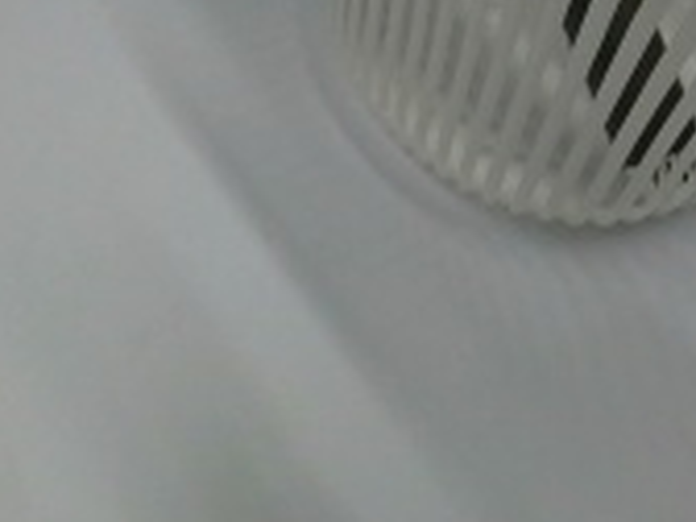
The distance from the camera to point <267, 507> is 19cm.
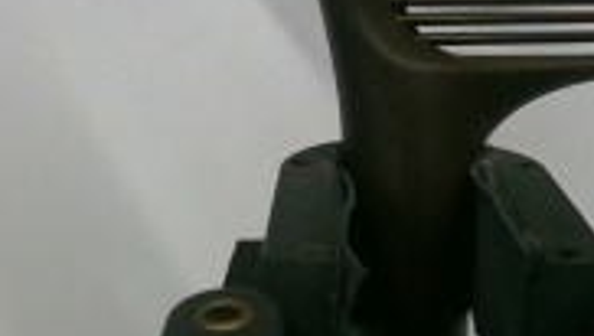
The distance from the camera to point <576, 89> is 25cm.
